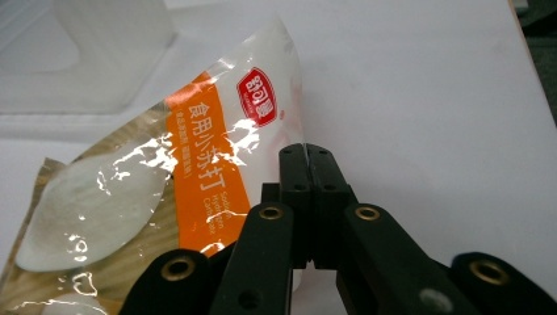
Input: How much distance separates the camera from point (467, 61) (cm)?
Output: 18.2
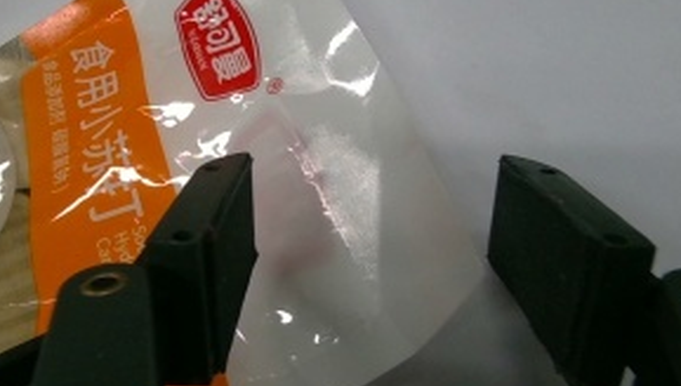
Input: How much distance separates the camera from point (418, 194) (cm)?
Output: 12.6
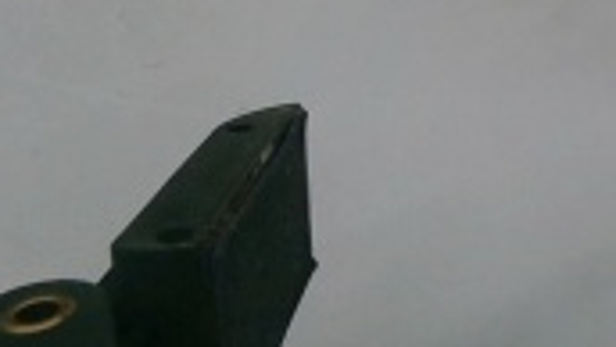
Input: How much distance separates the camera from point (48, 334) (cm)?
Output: 7.1
